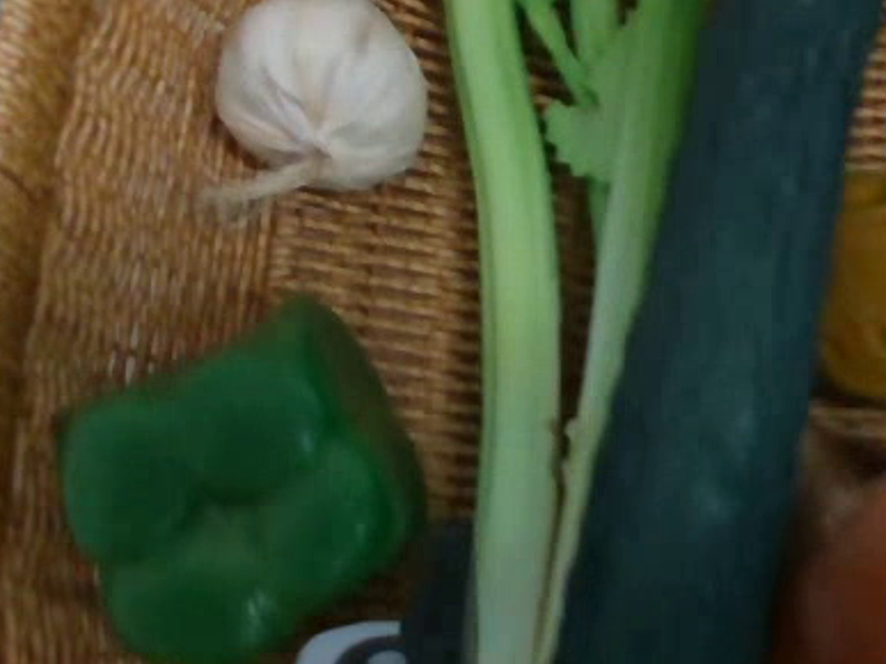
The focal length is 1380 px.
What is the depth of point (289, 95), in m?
0.307
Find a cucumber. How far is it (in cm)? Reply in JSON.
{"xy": [736, 353], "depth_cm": 25.3}
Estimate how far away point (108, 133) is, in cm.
31.3
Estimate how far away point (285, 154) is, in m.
0.316
